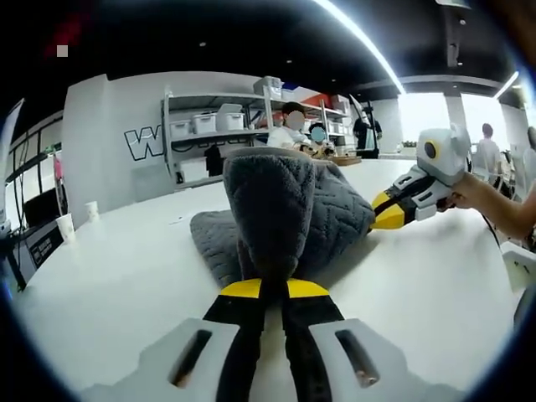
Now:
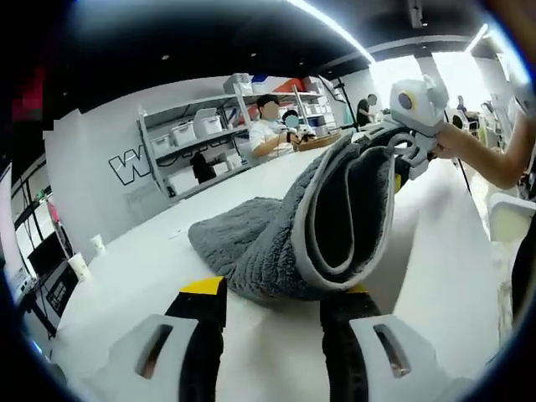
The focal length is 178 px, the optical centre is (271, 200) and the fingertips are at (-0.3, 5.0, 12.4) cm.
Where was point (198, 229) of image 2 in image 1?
[203, 221]
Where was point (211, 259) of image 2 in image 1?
[215, 259]
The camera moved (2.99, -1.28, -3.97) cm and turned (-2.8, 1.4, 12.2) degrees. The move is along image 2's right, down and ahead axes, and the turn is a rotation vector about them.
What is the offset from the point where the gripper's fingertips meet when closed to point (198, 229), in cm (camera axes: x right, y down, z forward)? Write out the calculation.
Match in image 1: (203, 221)
Lens distortion: small
Corrected for the turn = (203, 221) rotated by (2.8, -1.4, -12.2) degrees = (204, 227)
Shift in x = 204 - 198 = 6 px, too small to triangulate
Depth by eye: about 33.6 cm
Right of the camera: about -14.9 cm
Down from the camera: about 5.9 cm
From the fingertips = (right, down, depth) - fingertips = (-14.9, 5.9, 33.6) - (-0.3, 5.0, 12.4) = (-14.6, 0.9, 21.2) cm
Between the fingers? no
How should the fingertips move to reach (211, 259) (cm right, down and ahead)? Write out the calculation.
Match in image 1: (215, 259)
Lens distortion: too large to triangulate
Depth by eye: about 23.3 cm
Right of the camera: about -8.5 cm
Down from the camera: about 8.3 cm
From the fingertips = (right, down, depth) - fingertips = (-8.5, 8.3, 23.3) - (-0.3, 5.0, 12.4) = (-8.2, 3.3, 10.9) cm
Between the fingers? no
